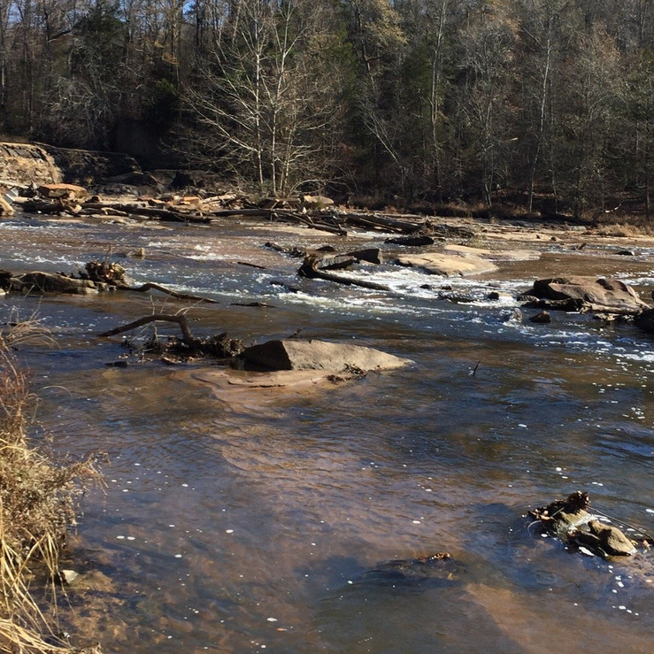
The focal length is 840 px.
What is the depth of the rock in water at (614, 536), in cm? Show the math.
Opposite edges: (591, 520), (628, 556)
Physical span ~ 27.4 cm
Span in the image = sqrt((628 - 591)**2 + (556 - 520)**2) = 52 px
Distance from the camera = focal length * physical span / span in the image = 840 * 27.4 / 52 = 442.6 cm
